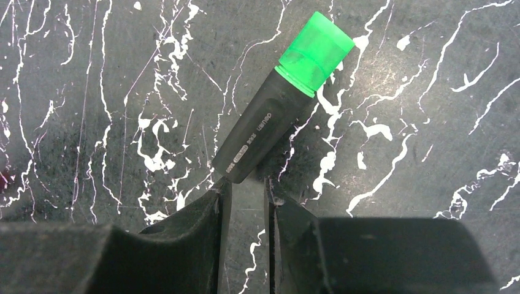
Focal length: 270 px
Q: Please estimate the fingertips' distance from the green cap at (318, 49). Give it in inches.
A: About 3.1 inches
